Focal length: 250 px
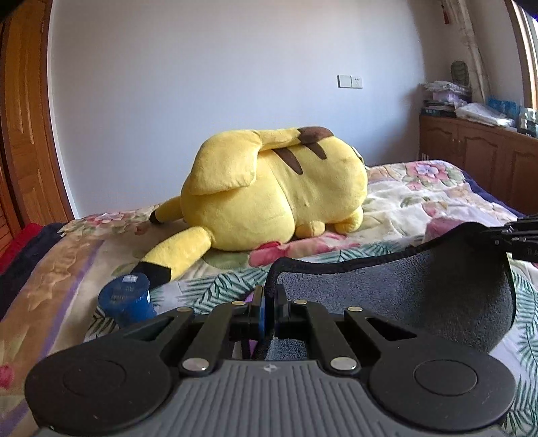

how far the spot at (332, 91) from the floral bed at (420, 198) Approximately 1032 mm.
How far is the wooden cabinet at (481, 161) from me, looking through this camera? I'd say 1015 mm.
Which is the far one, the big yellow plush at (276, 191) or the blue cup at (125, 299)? That's the big yellow plush.
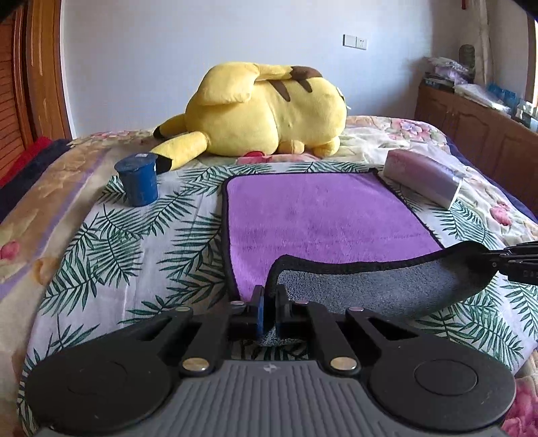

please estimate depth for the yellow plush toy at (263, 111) 491 mm, roughly.
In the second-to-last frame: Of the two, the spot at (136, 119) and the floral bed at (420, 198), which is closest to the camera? The floral bed at (420, 198) is closest.
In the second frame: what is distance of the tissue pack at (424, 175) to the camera Its depth is about 386 mm.
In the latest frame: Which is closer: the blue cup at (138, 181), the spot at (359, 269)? Should be the spot at (359, 269).
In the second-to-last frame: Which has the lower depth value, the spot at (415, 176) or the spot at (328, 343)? That would be the spot at (328, 343).
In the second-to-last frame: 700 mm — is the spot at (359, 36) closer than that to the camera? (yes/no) No
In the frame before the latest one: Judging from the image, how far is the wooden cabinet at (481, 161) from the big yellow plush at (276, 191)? Best guess: 1361 mm.
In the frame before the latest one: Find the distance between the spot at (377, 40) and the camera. Looks like 1173 mm.
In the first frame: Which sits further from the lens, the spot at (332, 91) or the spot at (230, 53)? The spot at (332, 91) is more distant.
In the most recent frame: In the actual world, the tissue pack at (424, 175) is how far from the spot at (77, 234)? Around 566 mm, point to point.
